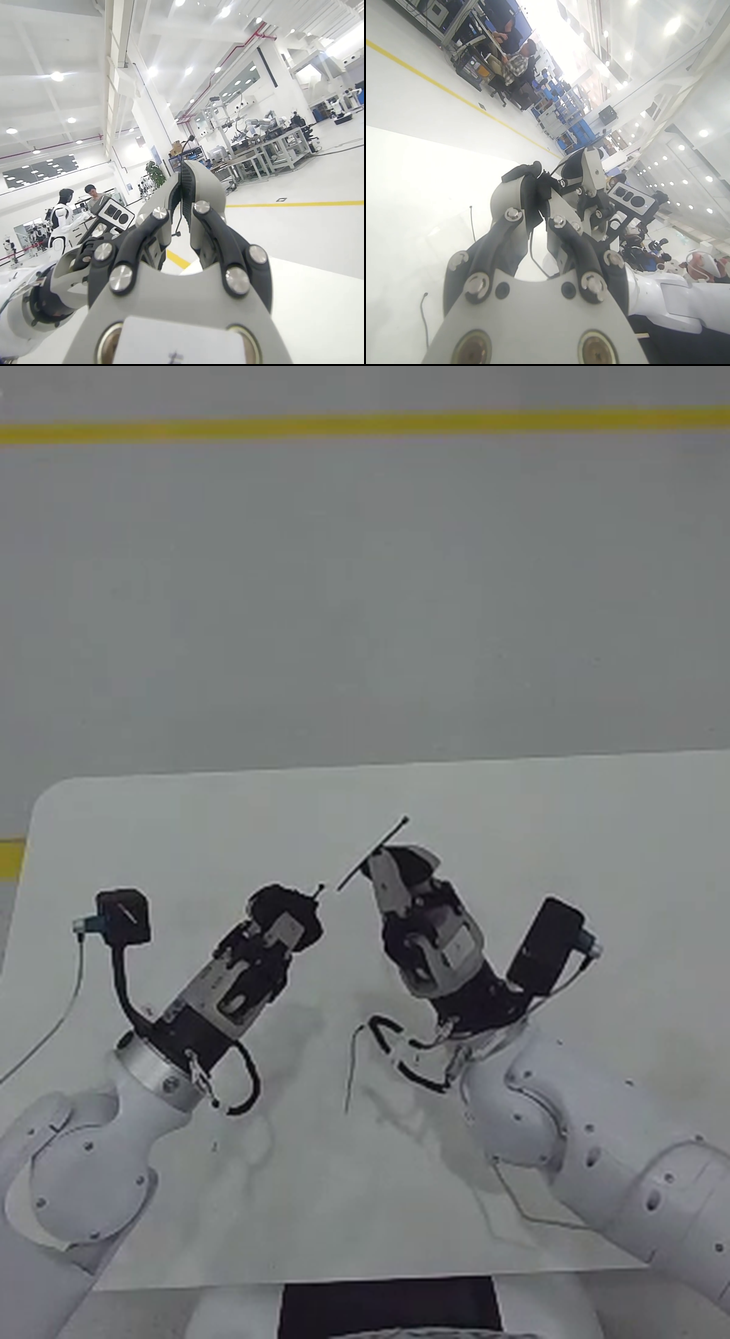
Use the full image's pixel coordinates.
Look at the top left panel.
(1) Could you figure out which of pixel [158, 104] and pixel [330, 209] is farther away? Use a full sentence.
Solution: Looking at pixel [158, 104] and pixel [330, 209], the one further back is pixel [158, 104].
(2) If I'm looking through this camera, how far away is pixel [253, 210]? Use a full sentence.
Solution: The distance between the lens and pixel [253, 210] is 2.47 m.
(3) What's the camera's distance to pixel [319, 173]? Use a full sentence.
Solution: Pixel [319, 173] is at a depth of 2.69 m.
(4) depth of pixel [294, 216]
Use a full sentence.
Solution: Measured from the camera, pixel [294, 216] is 1.87 m away.
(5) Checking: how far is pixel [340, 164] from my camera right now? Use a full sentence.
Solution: Pixel [340, 164] lies at roughly 2.67 m from the camera.
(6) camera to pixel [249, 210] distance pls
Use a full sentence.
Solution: From where the picture was taken, pixel [249, 210] is about 2.54 m away.
